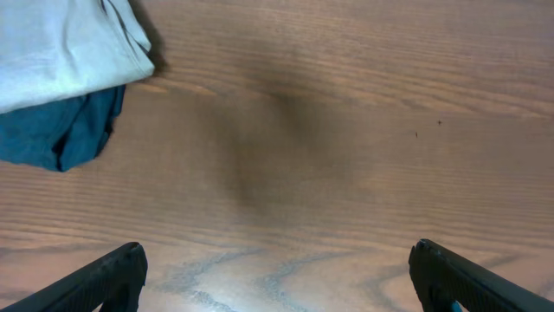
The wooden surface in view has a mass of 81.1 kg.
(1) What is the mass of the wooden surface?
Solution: The wooden surface has a mass of 81.1 kg.
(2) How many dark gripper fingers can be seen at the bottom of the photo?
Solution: There are two dark gripper fingers.
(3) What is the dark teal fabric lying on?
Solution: It is lying on a wooden surface.
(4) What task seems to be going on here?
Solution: It looks like a gripper is being used to handle or fold cloth on a table.
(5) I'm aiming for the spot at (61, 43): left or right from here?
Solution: left
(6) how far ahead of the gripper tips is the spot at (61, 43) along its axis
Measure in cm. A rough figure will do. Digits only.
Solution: 24
